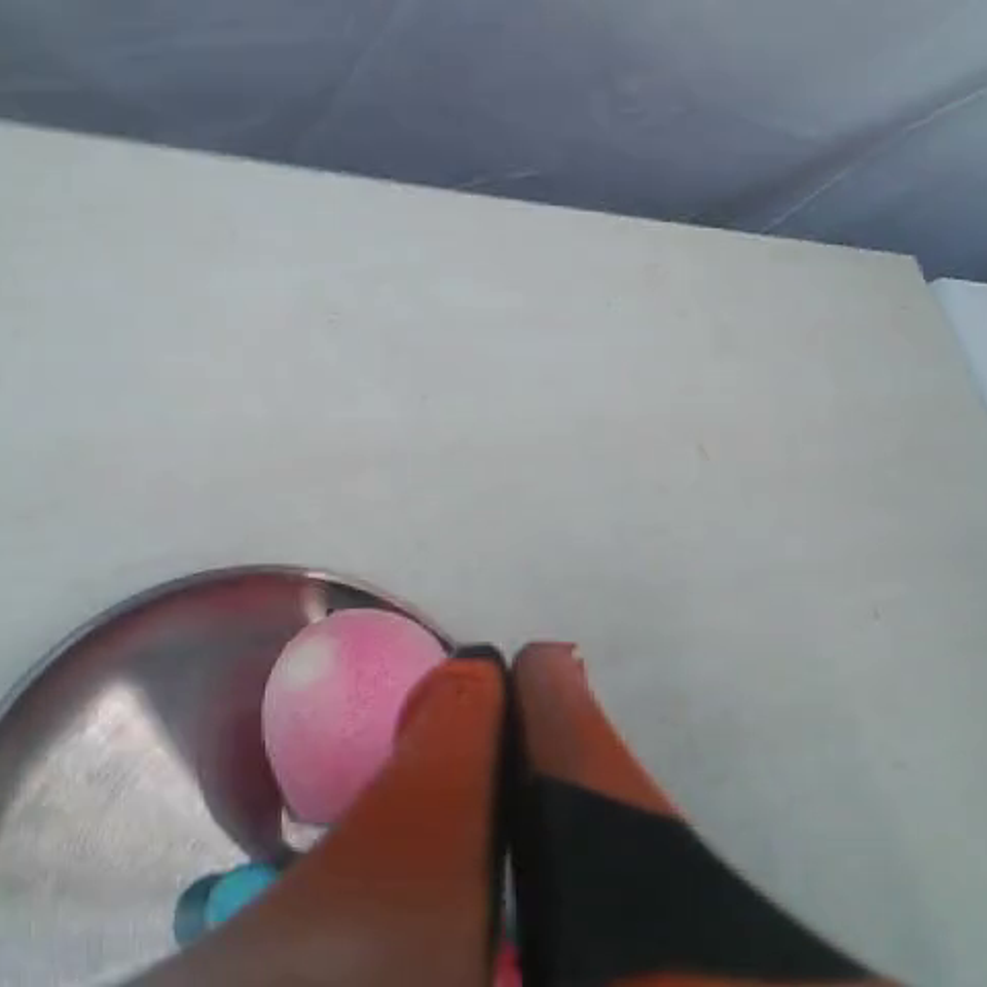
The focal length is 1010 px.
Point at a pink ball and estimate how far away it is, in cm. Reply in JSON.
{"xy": [342, 710], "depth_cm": 37.3}
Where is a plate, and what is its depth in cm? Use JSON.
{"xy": [93, 718], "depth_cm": 38.3}
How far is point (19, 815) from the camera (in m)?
0.356
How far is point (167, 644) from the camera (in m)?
0.407
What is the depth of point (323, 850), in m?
0.074
